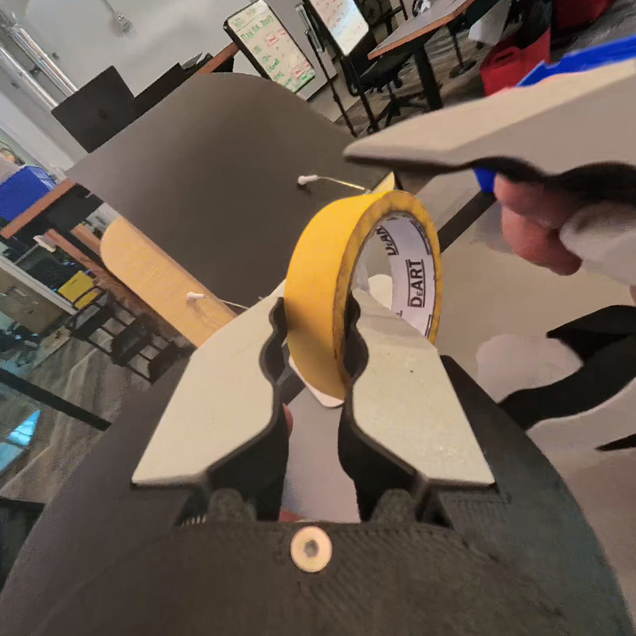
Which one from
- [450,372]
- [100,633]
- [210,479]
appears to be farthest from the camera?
[450,372]

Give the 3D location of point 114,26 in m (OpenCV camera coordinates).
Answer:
(-2.049, -2.942, 3.298)

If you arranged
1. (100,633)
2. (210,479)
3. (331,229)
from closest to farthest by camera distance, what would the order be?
1. (100,633)
2. (210,479)
3. (331,229)

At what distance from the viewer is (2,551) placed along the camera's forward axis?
872 millimetres

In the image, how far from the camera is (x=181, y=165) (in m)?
0.434

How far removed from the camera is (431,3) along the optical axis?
2225mm

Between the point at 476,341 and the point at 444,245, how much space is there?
20.9 cm

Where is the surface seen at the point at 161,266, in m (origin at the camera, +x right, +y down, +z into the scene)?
(-0.184, -0.061, 0.379)

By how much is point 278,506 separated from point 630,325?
0.370m

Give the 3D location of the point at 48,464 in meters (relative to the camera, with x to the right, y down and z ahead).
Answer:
(-2.084, 1.131, 2.470)

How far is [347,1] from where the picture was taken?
142.3cm

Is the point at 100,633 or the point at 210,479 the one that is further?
the point at 210,479

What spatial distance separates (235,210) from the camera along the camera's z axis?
0.405 m

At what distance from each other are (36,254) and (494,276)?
414.3 cm

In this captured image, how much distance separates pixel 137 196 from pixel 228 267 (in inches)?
6.30

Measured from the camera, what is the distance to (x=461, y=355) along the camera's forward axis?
39.5 cm

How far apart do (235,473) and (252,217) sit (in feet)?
1.236

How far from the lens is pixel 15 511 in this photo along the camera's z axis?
1089 mm

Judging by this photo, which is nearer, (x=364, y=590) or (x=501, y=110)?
(x=364, y=590)

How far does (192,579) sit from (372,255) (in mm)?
623

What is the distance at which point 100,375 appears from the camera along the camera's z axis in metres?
3.085

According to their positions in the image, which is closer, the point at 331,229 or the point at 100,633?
the point at 100,633

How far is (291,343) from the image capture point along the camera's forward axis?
0.131 meters
